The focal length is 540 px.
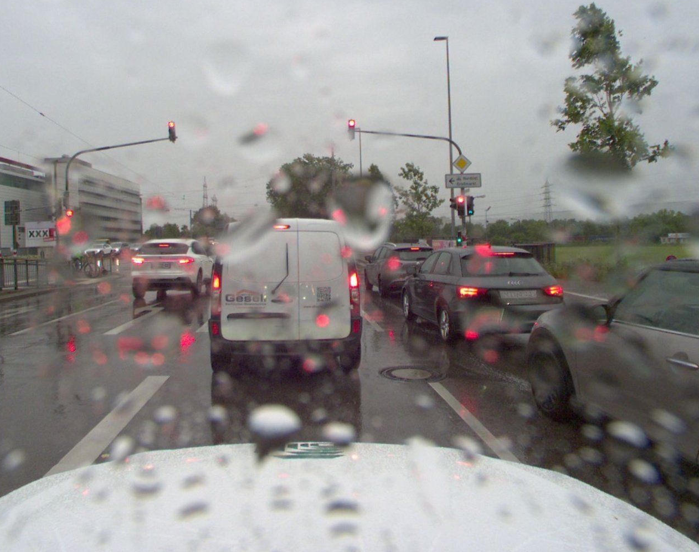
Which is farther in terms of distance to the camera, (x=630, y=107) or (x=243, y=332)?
(x=630, y=107)

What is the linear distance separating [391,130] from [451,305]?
1688cm

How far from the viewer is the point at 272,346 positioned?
5786mm

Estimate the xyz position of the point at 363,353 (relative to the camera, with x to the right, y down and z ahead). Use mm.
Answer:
(121, 818, 5927)

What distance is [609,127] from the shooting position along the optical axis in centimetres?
1670

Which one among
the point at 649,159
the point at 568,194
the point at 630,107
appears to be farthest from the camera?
the point at 568,194

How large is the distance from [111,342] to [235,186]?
32.1ft

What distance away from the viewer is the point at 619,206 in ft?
57.0

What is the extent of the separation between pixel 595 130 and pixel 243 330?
15.3m

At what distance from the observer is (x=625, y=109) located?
57.7ft

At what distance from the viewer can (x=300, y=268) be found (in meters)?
5.86

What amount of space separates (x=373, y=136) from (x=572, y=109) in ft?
27.9

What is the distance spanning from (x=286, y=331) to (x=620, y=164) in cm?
1474

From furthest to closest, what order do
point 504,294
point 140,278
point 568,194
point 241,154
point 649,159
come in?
point 568,194 → point 649,159 → point 140,278 → point 504,294 → point 241,154

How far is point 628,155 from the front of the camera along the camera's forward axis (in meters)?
16.9

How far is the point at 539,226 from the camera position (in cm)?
2306

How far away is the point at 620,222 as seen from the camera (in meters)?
17.4

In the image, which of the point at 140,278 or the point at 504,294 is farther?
the point at 140,278

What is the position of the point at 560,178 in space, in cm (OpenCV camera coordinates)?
(843, -399, 2276)

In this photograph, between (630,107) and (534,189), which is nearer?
(630,107)

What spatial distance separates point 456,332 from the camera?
7.74 metres

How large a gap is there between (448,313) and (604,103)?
12.6 m

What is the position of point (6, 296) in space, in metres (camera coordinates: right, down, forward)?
(-9.54, 0.59, 14.02)
